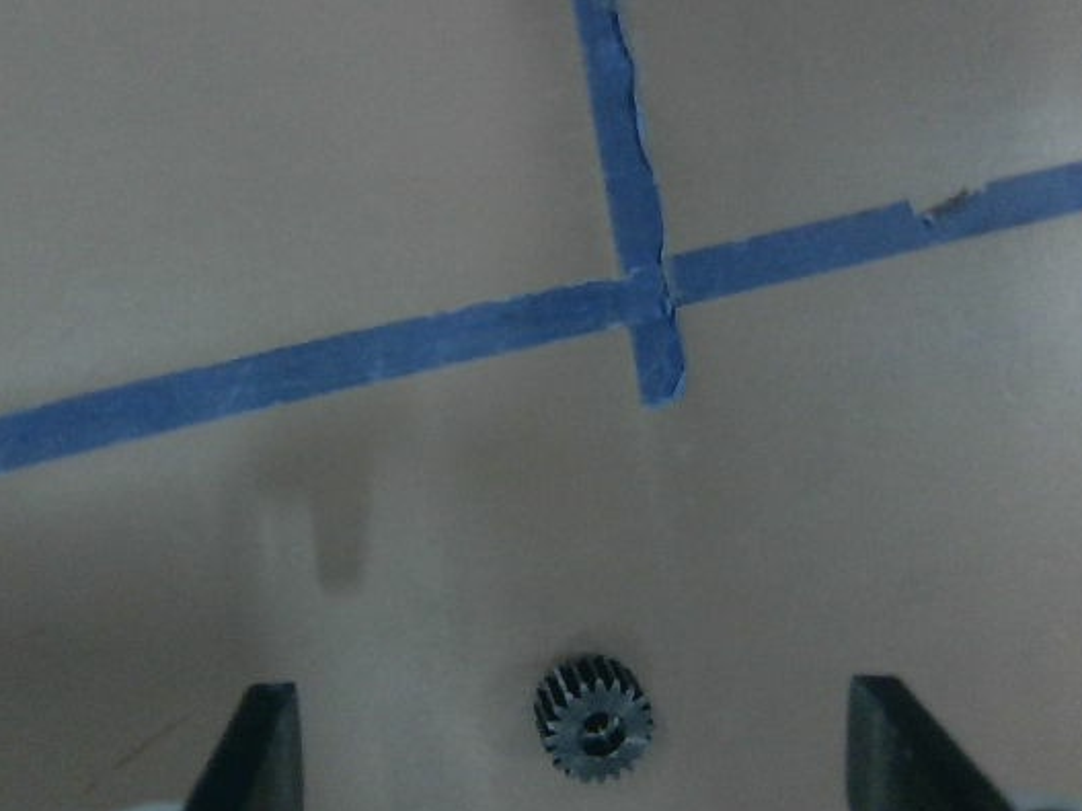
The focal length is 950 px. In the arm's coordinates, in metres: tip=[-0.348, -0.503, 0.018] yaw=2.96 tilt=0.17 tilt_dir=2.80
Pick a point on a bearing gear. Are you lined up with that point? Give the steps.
Bearing gear: at (592, 707)
Spot straight below the gripper: (535, 637)
Gap right in the image: about 0.009 m
Gap up in the image: about -0.013 m
Image right, in the arm's axes = (cos(yaw), sin(yaw)) = (cos(2.96), sin(2.96)) = (-0.984, 0.181)
Image up, in the arm's axes = (-sin(yaw), cos(yaw)) = (-0.181, -0.984)
Move = gap right * image right + gap up * image up = 0.009 * (-0.984, 0.181) + (-0.013) * (-0.181, -0.984) = (-0.007, 0.014) m
Target = tip + move = (-0.348, -0.503) + (-0.007, 0.014) = (-0.355, -0.489) m
Length of the move = sqrt((-0.007)^2 + 0.014^2) = 0.016 m
Lined up (within 0.02 m)? 0.016 < 0.02, so yes
